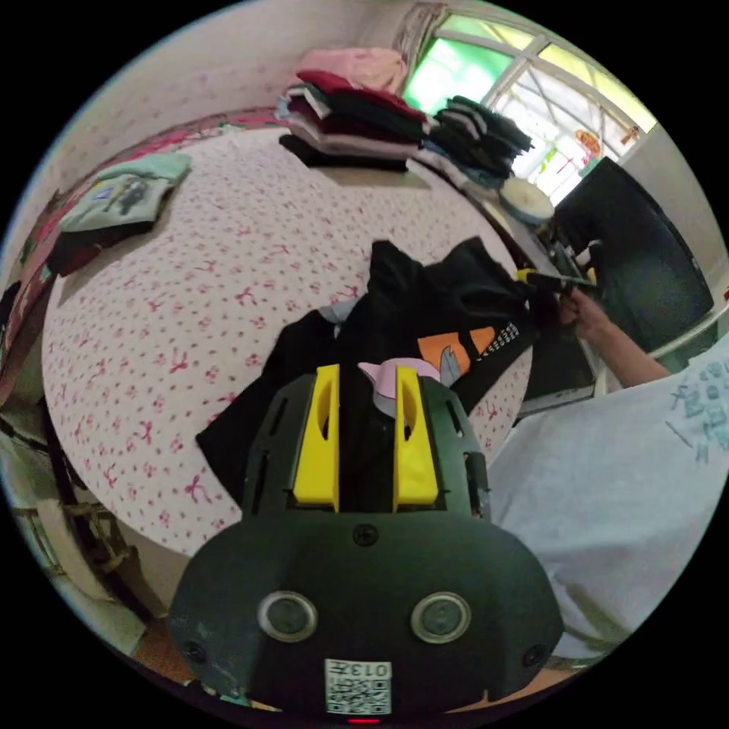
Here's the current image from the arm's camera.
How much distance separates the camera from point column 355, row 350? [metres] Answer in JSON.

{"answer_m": 0.28}

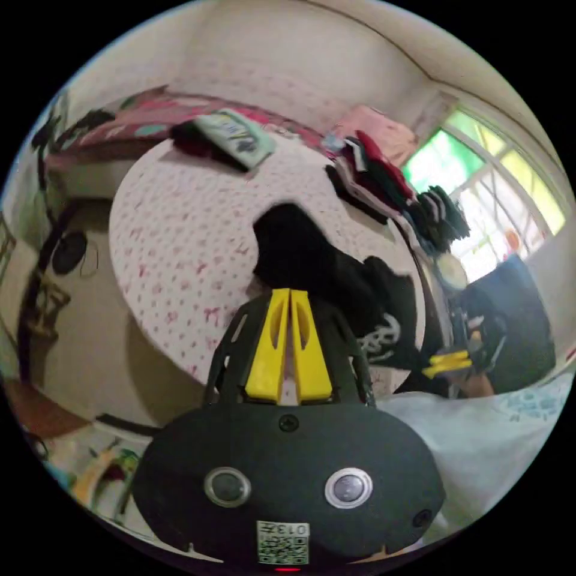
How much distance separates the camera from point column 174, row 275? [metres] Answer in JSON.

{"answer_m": 0.27}

